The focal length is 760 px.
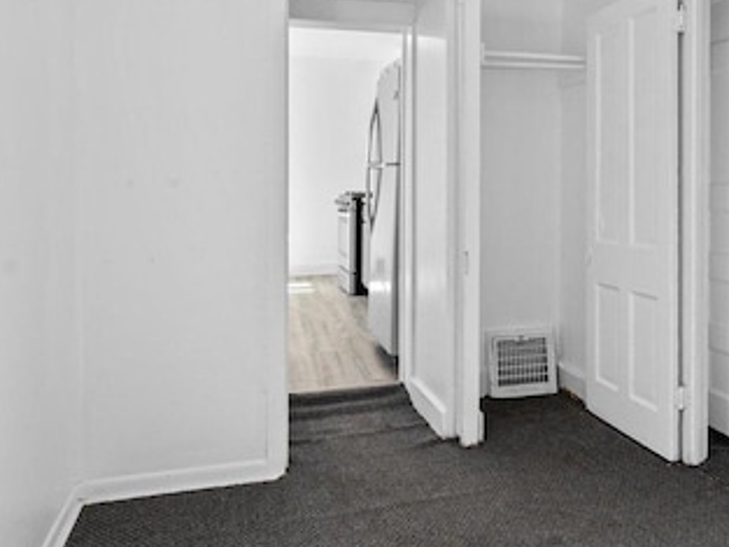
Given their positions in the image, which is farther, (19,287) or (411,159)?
(411,159)

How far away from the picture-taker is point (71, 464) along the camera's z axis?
2.91 meters

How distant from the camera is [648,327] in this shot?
3.09m

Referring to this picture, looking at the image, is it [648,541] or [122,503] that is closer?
[648,541]

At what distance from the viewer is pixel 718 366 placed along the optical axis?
322cm

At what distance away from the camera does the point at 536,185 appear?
3.99m

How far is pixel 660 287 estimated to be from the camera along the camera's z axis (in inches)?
117

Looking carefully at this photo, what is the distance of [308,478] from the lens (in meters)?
3.07

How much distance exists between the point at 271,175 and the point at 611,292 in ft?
5.24

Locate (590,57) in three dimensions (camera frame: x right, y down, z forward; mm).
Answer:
(1073, -1030, 3405)

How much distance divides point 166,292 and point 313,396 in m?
1.28

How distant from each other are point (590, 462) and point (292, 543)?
124 centimetres

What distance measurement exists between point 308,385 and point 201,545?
174 cm

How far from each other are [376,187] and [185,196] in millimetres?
2319

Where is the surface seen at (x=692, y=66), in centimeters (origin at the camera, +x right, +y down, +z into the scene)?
(129, -82, 276)

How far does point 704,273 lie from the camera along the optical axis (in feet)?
9.42

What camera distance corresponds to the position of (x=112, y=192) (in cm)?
294

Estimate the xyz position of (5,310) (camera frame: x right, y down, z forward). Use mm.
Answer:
(-873, 81, 2074)

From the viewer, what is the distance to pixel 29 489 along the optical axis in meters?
2.31

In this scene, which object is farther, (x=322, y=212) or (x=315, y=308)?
(x=322, y=212)

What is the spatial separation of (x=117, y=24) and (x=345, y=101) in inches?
232

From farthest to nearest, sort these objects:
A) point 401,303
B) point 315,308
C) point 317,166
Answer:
point 317,166, point 315,308, point 401,303

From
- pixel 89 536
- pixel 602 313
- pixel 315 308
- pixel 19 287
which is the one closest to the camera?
pixel 19 287
